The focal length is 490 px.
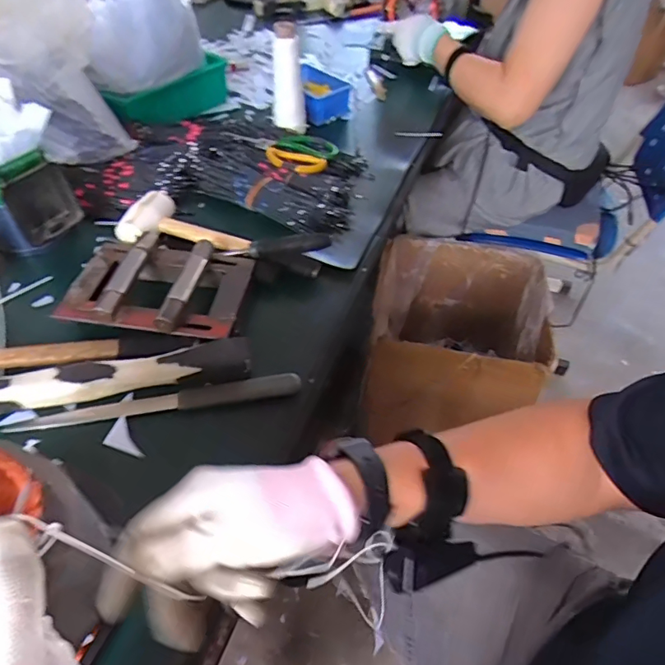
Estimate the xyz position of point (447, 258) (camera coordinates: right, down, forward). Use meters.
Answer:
(0.280, -0.182, 1.196)

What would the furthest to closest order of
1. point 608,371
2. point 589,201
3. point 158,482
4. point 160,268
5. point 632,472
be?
point 608,371 → point 589,201 → point 160,268 → point 158,482 → point 632,472

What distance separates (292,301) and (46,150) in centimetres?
43.7

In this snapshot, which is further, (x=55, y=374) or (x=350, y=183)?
(x=350, y=183)

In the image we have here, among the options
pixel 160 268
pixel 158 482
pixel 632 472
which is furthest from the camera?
pixel 160 268

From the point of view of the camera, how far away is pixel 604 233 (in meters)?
1.25

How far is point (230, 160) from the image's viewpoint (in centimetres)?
75.2

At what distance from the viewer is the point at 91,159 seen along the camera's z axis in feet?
2.43

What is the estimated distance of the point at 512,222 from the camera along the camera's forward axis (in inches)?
48.39

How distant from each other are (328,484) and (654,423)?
9.14 inches

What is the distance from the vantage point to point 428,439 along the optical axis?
36.8 centimetres

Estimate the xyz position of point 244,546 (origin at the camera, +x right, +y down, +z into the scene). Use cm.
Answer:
(-5.2, 12.5, 28.7)

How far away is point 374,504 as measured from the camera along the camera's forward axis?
0.33m

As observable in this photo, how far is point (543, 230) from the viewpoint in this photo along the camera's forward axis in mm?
1234

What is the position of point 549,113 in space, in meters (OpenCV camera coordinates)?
(0.460, -0.464, 1.042)

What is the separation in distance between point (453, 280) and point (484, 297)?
98 mm

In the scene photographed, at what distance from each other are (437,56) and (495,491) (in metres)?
0.96

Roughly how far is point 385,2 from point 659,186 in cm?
85.3

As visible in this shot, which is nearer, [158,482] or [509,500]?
[509,500]

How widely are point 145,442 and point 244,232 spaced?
0.35 metres

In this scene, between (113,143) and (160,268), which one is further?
(113,143)

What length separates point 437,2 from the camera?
1.06 m

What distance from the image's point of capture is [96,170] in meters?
0.73
